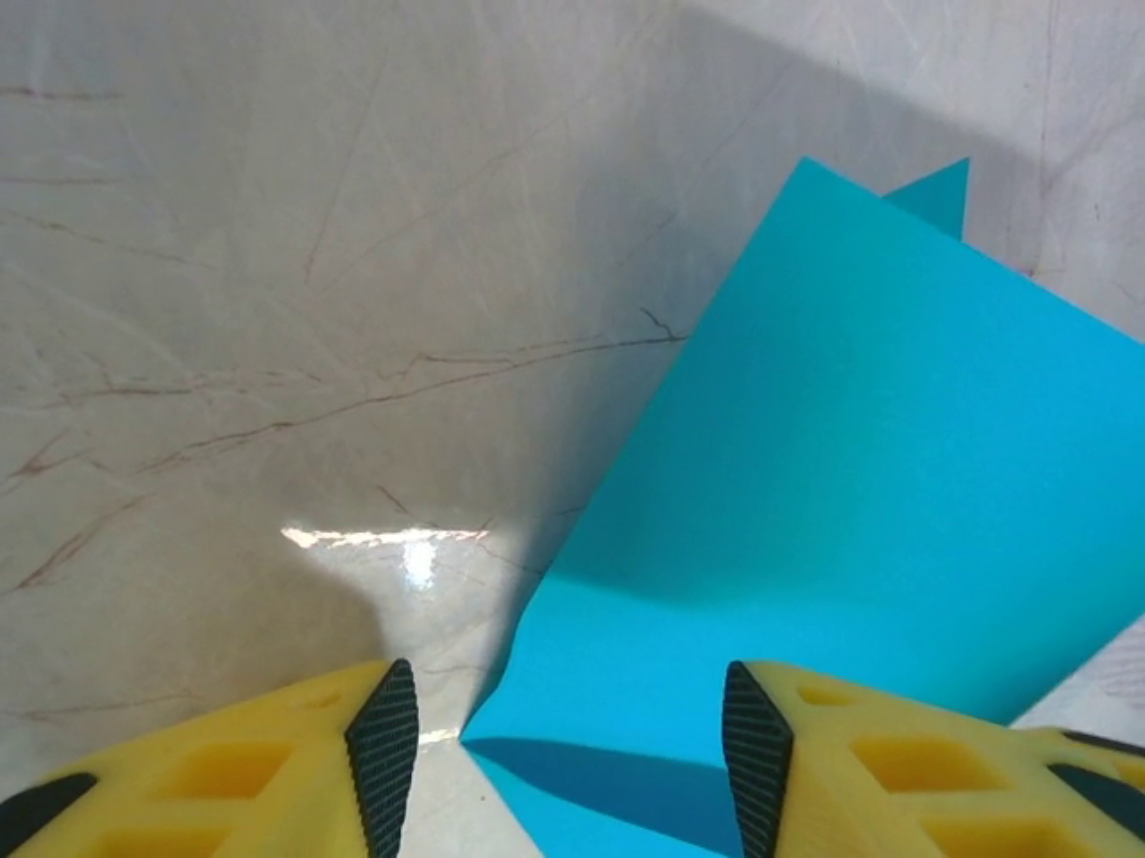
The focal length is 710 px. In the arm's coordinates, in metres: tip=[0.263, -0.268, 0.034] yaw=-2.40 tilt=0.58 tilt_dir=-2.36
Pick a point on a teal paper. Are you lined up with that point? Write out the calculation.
Teal paper: at (841, 501)
Where the gripper would land: (505, 625)
Offset right in the picture: about 0.056 m
Offset up in the picture: about 0.011 m
Picture right, in the arm's axes = (cos(yaw), sin(yaw)) = (cos(-2.40), sin(-2.40)) = (-0.737, -0.675)
Picture up, in the arm's axes = (-sin(yaw), cos(yaw)) = (0.675, -0.737)
Move = offset right * picture right + offset up * picture up = 0.056 * (-0.737, -0.675) + 0.011 * (0.675, -0.737) = (-0.034, -0.046) m
Target = tip + move = (0.263, -0.268) + (-0.034, -0.046) = (0.229, -0.314) m
Length of the move = sqrt((-0.034)^2 + (-0.046)^2) = 0.057 m
Lined up (within 0.02 m)? 0.057 >= 0.02, so no
